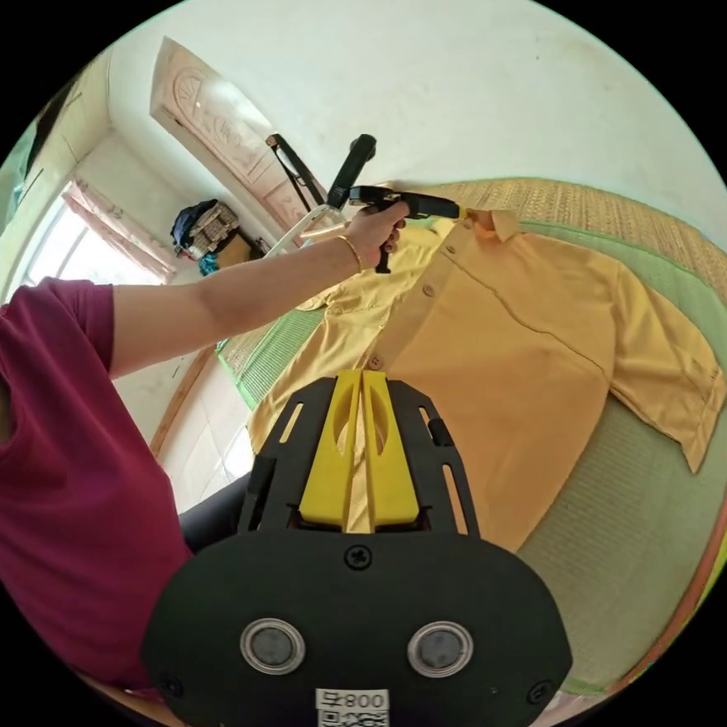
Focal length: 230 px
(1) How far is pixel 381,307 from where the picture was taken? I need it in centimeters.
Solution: 52.2
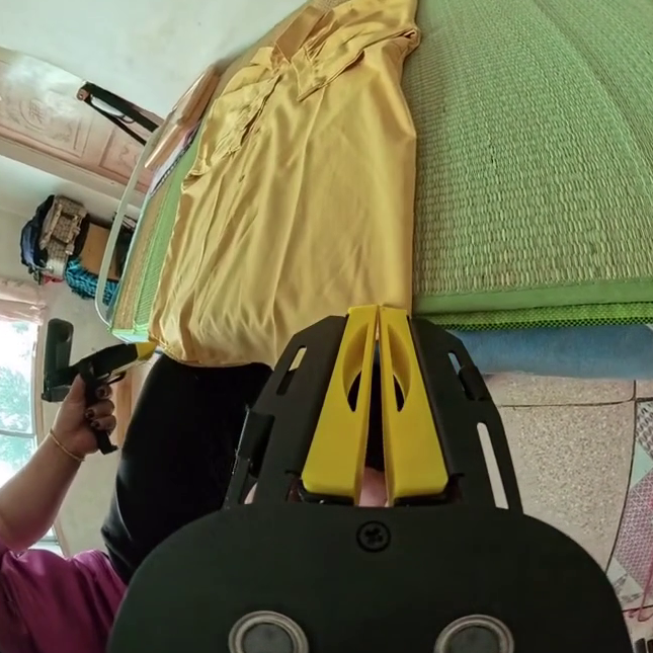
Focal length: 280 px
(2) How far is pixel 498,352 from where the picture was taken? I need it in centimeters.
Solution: 17.1
